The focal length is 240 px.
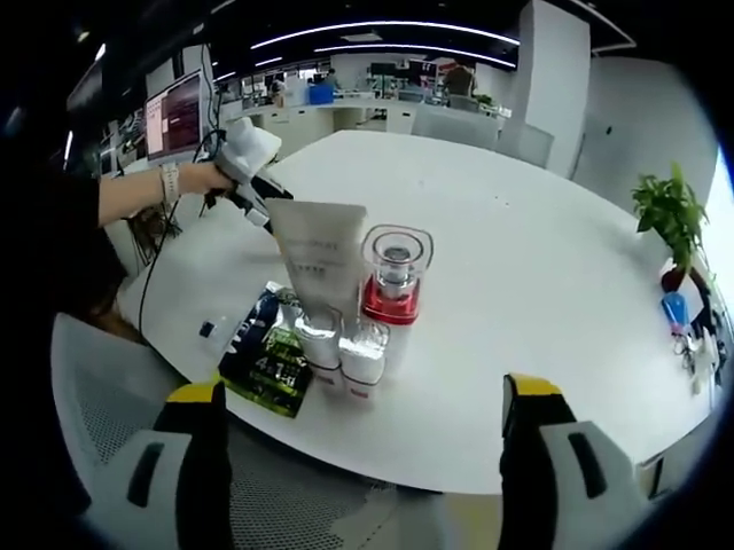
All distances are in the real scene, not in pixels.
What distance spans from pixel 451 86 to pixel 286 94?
245.4 centimetres

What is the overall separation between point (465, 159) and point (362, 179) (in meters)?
0.427

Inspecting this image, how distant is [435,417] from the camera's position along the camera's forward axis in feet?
0.655

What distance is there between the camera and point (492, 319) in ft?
0.918

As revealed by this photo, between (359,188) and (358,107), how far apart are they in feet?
6.747

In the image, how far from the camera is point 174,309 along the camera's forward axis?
0.951 feet

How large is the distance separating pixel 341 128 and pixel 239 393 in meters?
3.261

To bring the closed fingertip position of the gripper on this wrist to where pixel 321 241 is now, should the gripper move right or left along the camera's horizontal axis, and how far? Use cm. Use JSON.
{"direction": "left", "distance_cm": 3.5}

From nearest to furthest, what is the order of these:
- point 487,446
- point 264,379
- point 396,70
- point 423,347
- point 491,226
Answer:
point 487,446, point 264,379, point 423,347, point 491,226, point 396,70

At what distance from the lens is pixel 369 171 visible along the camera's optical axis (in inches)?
24.23

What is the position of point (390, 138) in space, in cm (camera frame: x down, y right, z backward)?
(-58.4, 10.9, -91.1)

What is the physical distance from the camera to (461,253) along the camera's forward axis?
0.370 m

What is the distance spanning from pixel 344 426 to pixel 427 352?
12.0 centimetres

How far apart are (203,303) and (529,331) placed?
0.462 meters

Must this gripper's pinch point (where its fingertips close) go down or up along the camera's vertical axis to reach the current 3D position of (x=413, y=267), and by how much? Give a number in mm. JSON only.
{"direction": "up", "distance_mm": 59}

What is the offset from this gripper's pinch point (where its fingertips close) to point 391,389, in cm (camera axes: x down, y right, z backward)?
(6.1, 1.6, -9.7)

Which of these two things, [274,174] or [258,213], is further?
[274,174]

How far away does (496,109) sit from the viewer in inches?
121.98

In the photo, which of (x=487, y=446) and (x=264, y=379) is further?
(x=264, y=379)

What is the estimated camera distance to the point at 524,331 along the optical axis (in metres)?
0.262

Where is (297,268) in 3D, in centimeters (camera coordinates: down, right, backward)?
(-0.4, -4.2, -14.7)

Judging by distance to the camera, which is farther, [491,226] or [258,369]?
[491,226]

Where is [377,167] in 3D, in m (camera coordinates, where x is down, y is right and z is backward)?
(-0.301, 0.037, -0.634)

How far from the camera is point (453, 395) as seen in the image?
21.4 centimetres

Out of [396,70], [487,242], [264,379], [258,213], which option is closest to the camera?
[264,379]

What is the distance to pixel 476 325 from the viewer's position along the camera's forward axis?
0.274 m

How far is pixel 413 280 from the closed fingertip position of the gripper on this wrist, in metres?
0.055
